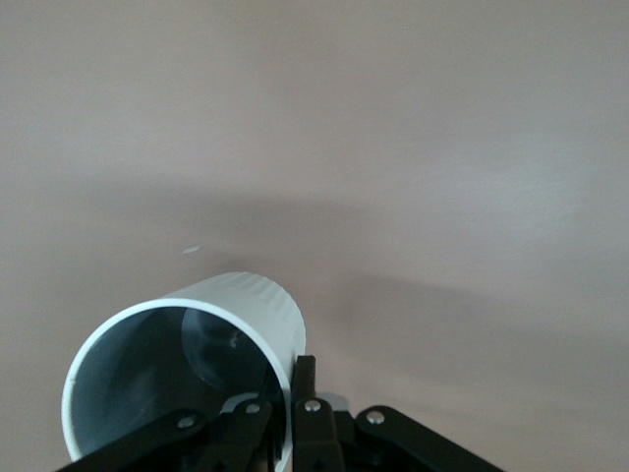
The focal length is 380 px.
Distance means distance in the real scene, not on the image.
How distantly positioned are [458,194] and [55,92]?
0.328 metres

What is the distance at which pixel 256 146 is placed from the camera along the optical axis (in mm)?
296

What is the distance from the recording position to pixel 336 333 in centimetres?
29.9

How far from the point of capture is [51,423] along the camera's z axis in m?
0.337

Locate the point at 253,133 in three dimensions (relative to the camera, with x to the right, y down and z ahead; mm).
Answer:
(-50, -81, 295)

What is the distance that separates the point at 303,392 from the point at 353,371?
182 mm

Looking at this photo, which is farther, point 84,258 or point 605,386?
point 84,258

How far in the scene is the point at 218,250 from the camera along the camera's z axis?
0.308 m

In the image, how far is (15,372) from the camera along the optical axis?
0.336 m

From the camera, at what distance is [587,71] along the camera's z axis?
0.837 ft

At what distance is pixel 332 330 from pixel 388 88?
0.616 ft

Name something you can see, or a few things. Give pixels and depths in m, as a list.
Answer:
- cup (188, 380): 0.205 m

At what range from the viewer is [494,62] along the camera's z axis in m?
0.263

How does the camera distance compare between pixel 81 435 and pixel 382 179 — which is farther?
pixel 382 179

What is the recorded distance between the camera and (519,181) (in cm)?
26.8

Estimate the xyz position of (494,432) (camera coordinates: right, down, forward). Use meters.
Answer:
(0.135, 0.148, 0.287)

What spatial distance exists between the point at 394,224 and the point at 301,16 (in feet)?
0.558

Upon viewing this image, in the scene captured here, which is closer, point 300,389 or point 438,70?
point 300,389
